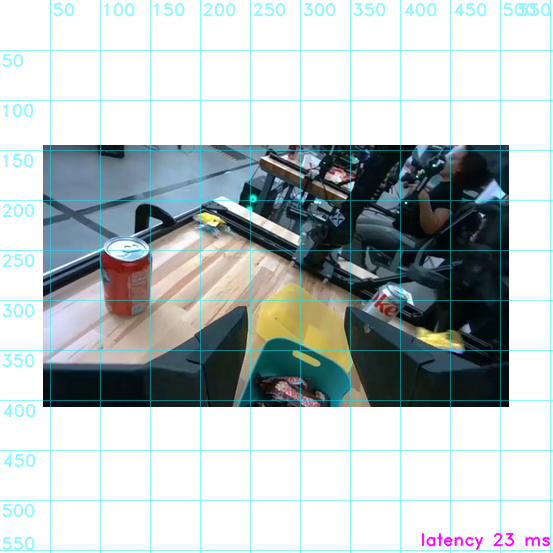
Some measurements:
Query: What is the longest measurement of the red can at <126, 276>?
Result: about 13.0 cm
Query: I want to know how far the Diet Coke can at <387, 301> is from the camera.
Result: about 53.2 cm
